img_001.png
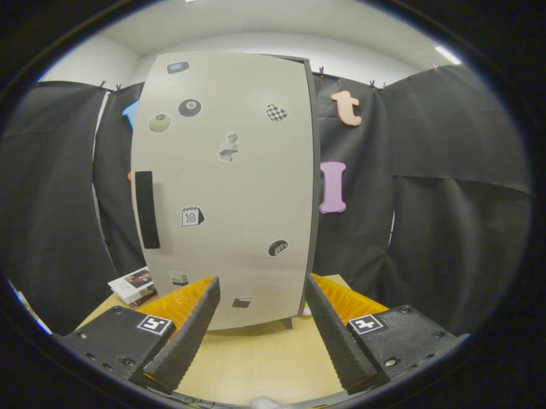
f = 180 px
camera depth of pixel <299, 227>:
39 cm
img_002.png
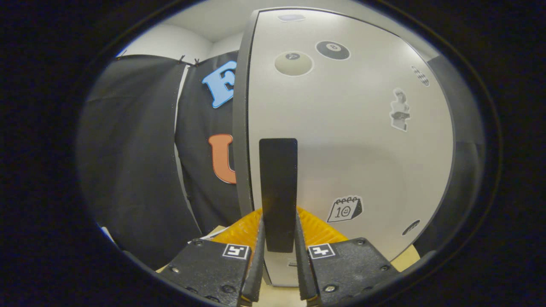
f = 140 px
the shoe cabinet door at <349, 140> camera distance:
13 cm
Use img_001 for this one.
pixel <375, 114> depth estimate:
92 cm
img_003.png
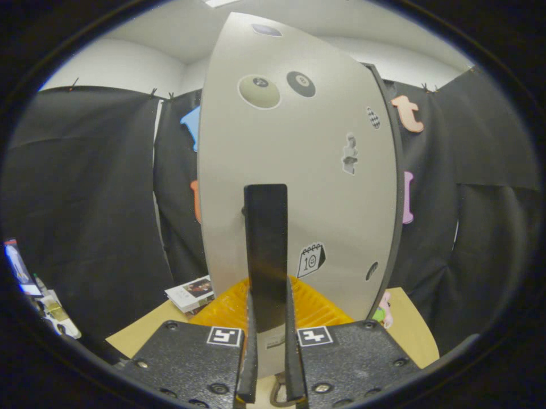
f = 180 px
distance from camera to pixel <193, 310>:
56 cm
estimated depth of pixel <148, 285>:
84 cm
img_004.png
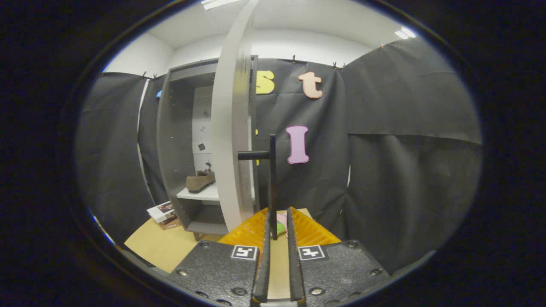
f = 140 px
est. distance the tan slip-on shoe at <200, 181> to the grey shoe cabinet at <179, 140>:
26 cm
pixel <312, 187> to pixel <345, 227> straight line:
63 cm
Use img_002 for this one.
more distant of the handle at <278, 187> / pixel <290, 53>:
pixel <290, 53>
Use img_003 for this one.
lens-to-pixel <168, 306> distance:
63 cm
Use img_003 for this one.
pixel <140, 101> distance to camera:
78 cm
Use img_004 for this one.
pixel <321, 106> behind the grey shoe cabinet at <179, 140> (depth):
45 cm
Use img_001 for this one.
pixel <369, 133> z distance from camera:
94 cm
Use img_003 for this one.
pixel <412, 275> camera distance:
82 cm
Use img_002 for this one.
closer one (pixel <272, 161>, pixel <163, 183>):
pixel <272, 161>
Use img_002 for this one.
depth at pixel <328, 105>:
13 cm
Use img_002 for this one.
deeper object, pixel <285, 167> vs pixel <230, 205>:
pixel <230, 205>
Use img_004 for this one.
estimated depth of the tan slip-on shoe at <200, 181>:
55 cm
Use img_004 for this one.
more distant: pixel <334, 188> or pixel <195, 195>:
pixel <334, 188>
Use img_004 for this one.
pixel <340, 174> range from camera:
108 cm
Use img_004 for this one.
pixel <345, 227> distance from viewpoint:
104 cm
